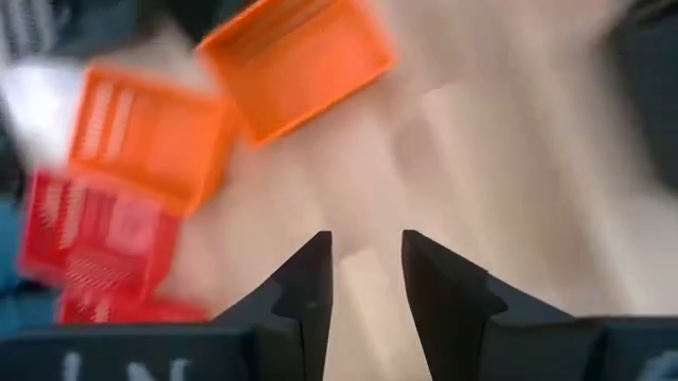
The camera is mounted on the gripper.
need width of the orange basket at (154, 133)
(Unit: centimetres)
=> Approx. 11.9 centimetres.
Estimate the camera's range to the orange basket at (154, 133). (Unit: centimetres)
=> Approx. 39.1 centimetres.
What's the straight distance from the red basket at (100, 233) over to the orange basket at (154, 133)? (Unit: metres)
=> Approx. 0.144 metres.
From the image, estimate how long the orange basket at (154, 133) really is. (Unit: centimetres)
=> Approx. 16.7 centimetres.
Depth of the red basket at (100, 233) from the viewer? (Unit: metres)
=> Approx. 0.414 metres.
